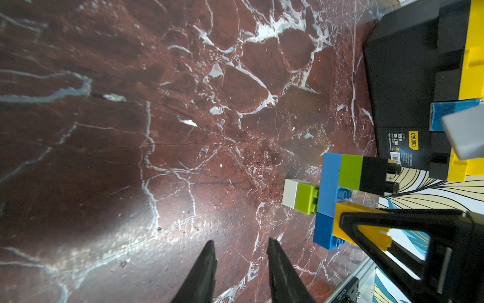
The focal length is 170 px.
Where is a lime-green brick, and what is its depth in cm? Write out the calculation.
Position in the image: (352, 162)
Endpoints: (348, 188), (352, 155)
Size in the image = sqrt((352 - 348)**2 + (188 - 155)**2) = 33 px
Physical size ~ 3.2 cm
Distance = focal length * physical size / size in the image = 170 * 3.2 / 33 = 16.5 cm
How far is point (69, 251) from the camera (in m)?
0.10
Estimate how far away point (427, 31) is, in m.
0.27
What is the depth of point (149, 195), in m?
0.12
